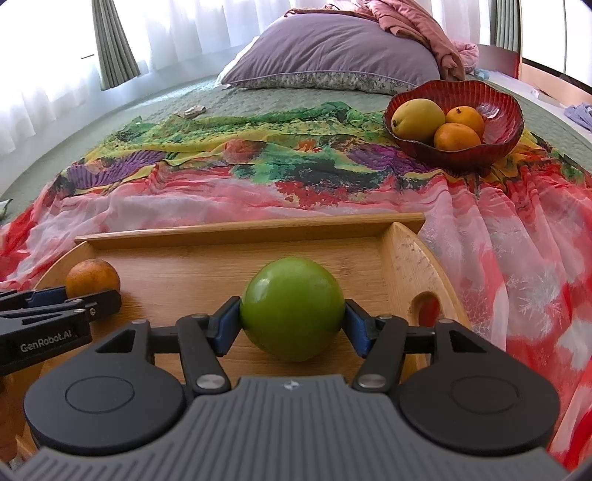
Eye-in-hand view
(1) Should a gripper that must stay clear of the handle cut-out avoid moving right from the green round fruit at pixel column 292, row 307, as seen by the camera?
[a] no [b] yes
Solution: [b] yes
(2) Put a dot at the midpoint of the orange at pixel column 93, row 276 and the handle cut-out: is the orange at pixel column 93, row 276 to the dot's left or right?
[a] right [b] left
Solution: [b] left
